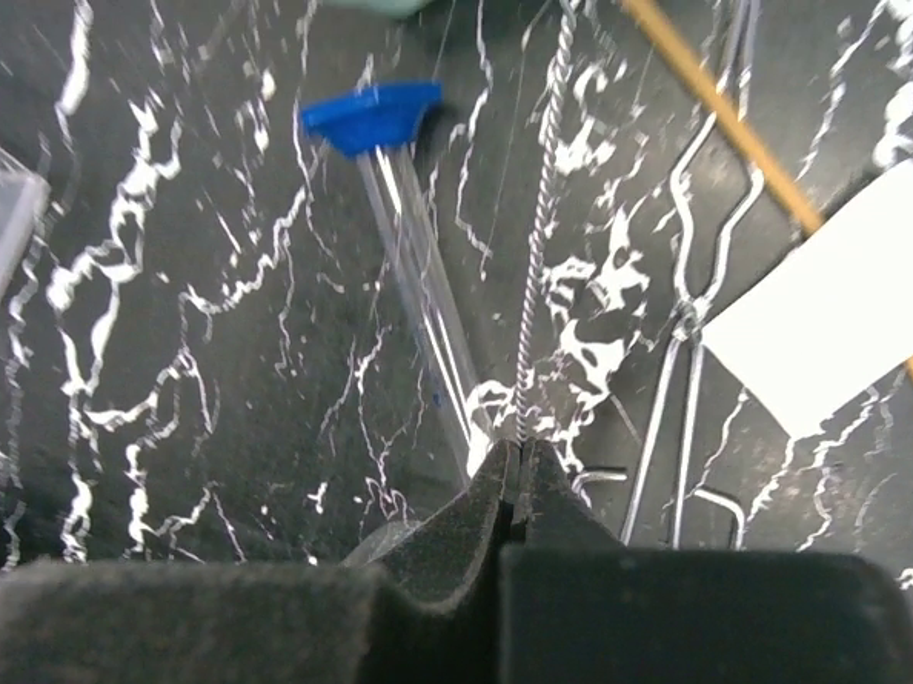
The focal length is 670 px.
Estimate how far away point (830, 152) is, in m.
0.25
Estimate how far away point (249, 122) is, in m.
0.28
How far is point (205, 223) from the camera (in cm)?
29.8
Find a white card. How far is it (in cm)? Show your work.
Pixel: (901, 265)
Opposite edges: (809, 241), (901, 360)
Apparent size = √((901 − 809)² + (360 − 241)²) = 150 px
Real size ≈ 5.7 cm
Distance = focal length × real size ÷ apparent size = 670 × 5.7 ÷ 150 = 25.5 cm
